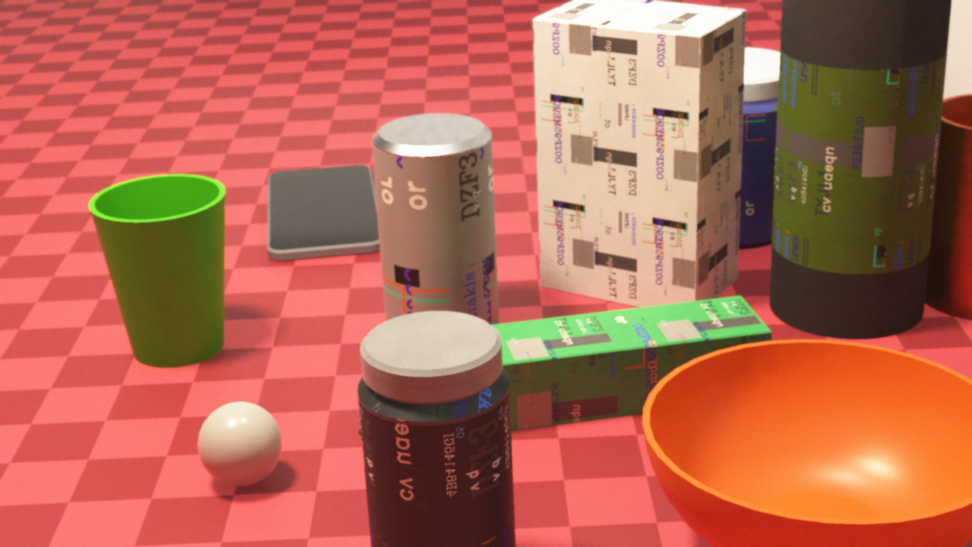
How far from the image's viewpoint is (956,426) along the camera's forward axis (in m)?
0.64

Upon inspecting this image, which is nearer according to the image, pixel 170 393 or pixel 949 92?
pixel 170 393

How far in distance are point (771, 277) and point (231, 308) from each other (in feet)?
1.07

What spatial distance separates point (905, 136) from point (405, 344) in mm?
333

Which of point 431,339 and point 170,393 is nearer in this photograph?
point 431,339

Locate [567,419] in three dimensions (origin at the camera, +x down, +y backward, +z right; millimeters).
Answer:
(74, -727, 41)

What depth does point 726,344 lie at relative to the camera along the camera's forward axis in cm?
72.7

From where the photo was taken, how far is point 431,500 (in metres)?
0.56

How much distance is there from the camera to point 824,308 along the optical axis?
80.0 centimetres

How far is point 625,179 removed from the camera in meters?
0.82

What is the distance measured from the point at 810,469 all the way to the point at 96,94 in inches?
34.12

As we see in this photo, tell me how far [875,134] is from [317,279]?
0.36m

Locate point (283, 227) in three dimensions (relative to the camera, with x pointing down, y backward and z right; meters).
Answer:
(-0.031, -0.972, -0.137)

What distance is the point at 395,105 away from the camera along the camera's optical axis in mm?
1248

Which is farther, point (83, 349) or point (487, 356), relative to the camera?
point (83, 349)

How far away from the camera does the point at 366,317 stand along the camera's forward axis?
85.6cm

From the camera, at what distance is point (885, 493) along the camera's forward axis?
2.125 ft
